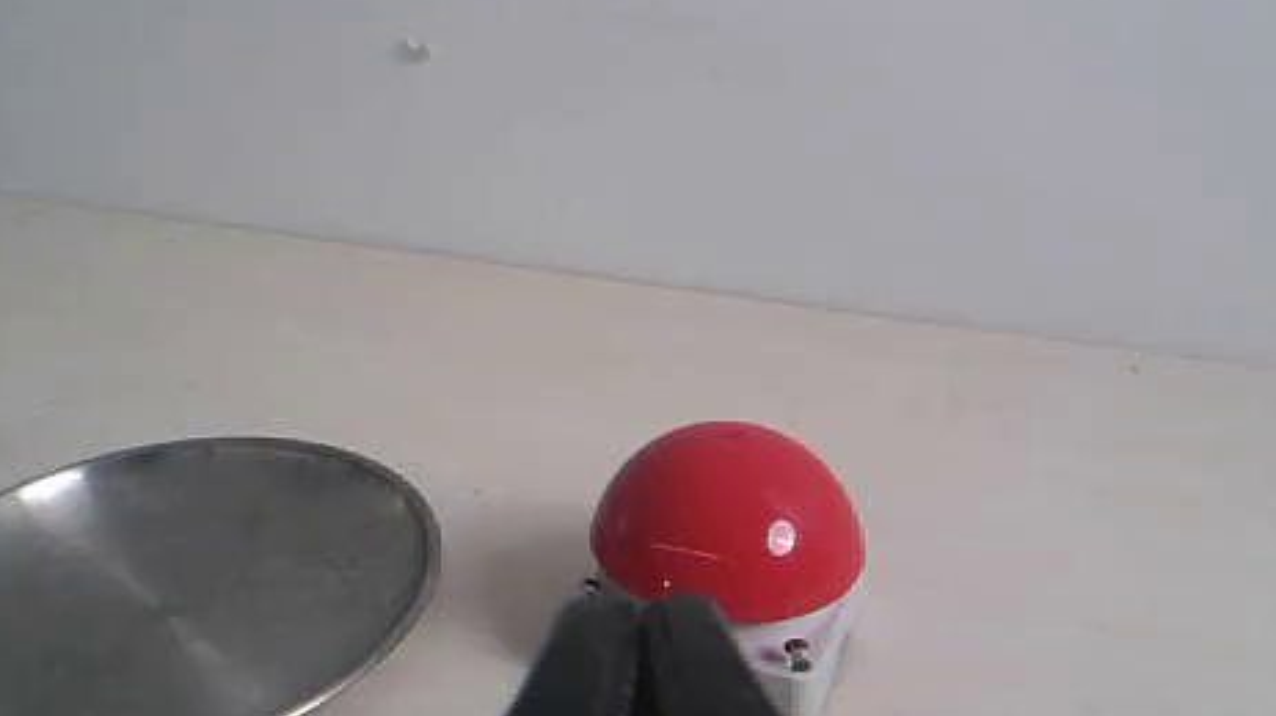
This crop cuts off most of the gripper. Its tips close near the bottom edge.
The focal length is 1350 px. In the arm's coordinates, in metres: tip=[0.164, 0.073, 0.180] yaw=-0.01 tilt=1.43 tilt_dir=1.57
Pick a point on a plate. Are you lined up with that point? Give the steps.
Plate: at (133, 598)
Where the gripper would land if it went straight down: below the picture
Gap right in the picture: about -0.190 m
Gap up in the picture: about 0.305 m
Picture right, in the arm's axes = (cos(yaw), sin(yaw)) = (cos(-0.01), sin(-0.01)) = (1.000, -0.010)
Picture up, in the arm's axes = (-sin(yaw), cos(yaw)) = (0.010, 1.000)
Move = gap right * picture right + gap up * picture up = -0.190 * (1.000, -0.010) + 0.305 * (0.010, 1.000) = (-0.187, 0.307) m
Target = tip + move = (0.164, 0.073) + (-0.187, 0.307) = (-0.023, 0.380) m
Length of the move = sqrt((-0.187)^2 + 0.307^2) = 0.359 m
Lined up (within 0.02 m)? 0.359 >= 0.02, so no
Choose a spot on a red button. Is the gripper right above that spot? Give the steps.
Red button: at (723, 519)
Where the gripper would land if it went straight down: below the picture
Gap right in the picture: about 0.024 m
Gap up in the picture: about 0.257 m
Picture right, in the arm's axes = (cos(yaw), sin(yaw)) = (cos(-0.01), sin(-0.01)) = (1.000, -0.010)
Picture up, in the arm's axes = (-sin(yaw), cos(yaw)) = (0.010, 1.000)
Move = gap right * picture right + gap up * picture up = 0.024 * (1.000, -0.010) + 0.257 * (0.010, 1.000) = (0.027, 0.257) m
Target = tip + move = (0.164, 0.073) + (0.027, 0.257) = (0.191, 0.330) m
Length of the move = sqrt(0.027^2 + 0.257^2) = 0.258 m
Lined up (within 0.02 m)? 0.258 >= 0.02, so no
